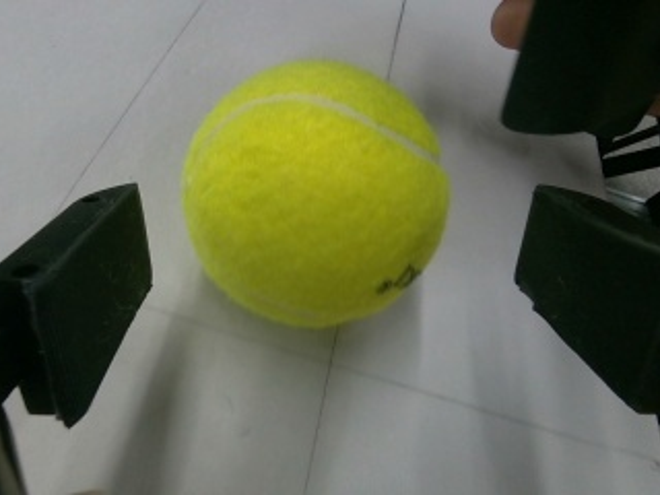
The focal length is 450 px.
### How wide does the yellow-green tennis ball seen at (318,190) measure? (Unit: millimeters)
60 millimeters

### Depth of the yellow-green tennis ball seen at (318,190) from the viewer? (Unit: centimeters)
9 centimeters

